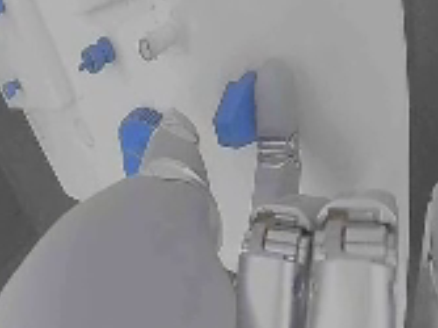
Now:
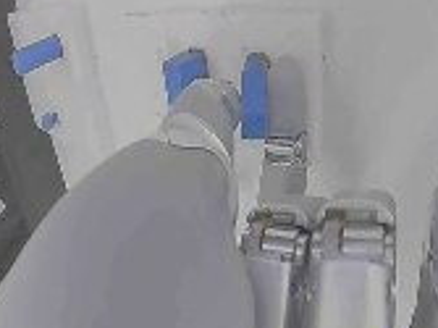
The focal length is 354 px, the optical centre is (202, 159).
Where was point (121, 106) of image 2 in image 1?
[64, 31]
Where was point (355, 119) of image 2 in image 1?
out of view
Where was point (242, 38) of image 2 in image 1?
out of view
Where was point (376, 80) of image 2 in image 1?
out of view
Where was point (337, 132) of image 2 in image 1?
out of view
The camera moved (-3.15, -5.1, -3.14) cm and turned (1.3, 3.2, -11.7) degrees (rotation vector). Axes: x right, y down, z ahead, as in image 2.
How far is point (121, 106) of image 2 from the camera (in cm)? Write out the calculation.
Match in image 1: (64, 31)
Lens distortion: too large to triangulate
Depth by eye ≈ 24.7 cm
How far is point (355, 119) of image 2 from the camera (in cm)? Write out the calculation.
Match in image 1: out of view, so can't triangulate
Depth by eye ≈ 13.1 cm
